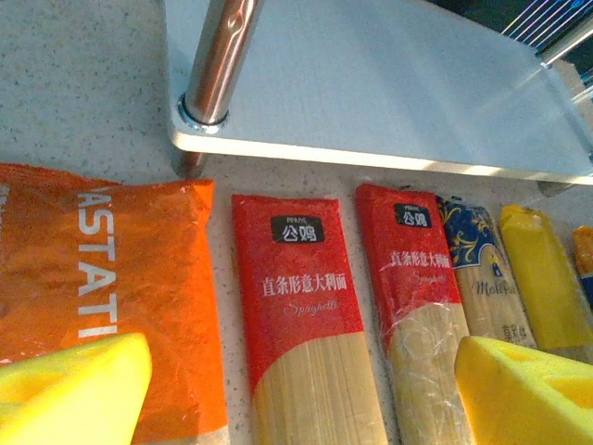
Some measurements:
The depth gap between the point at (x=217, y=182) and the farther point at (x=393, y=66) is 44 millimeters.
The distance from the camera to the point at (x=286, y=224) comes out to 252 millimeters.
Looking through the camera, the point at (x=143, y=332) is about 169 millimeters away.
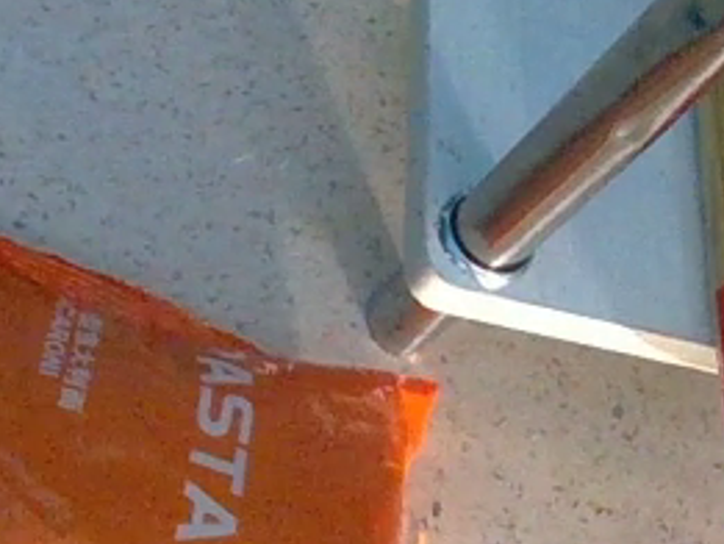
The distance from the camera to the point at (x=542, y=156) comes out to 281 millimeters.
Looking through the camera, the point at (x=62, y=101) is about 364 millimeters away.
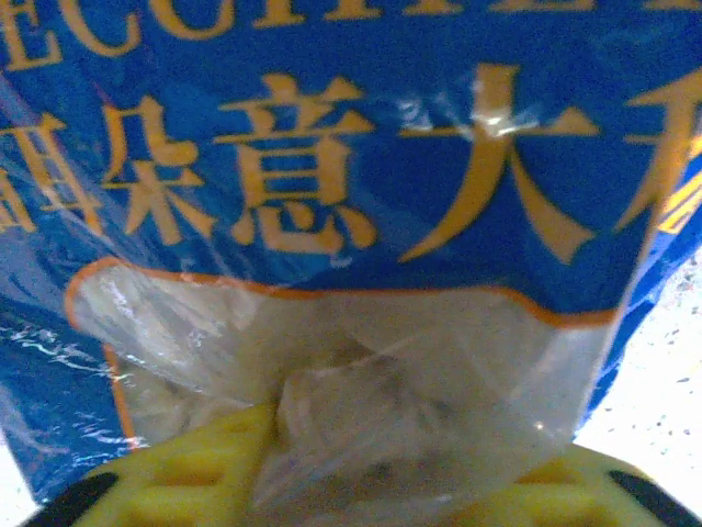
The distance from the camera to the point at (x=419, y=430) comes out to 70 millimeters.
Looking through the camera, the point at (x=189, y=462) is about 69 millimeters away.
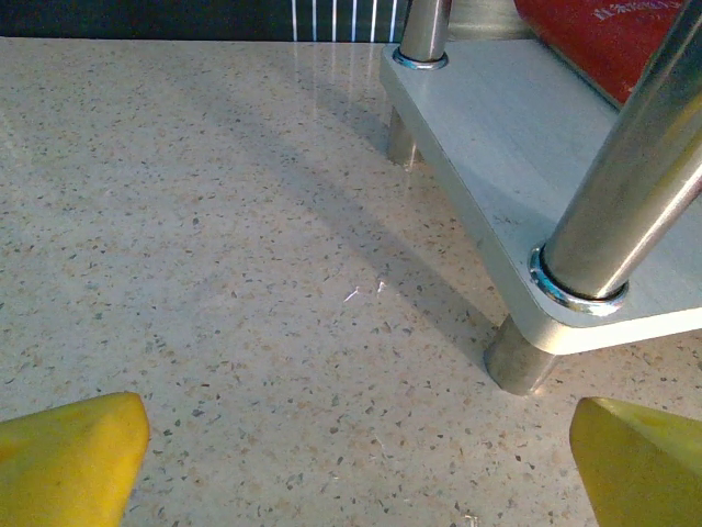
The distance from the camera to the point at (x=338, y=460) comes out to 156 millimeters.
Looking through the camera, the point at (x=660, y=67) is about 90 millimeters away.
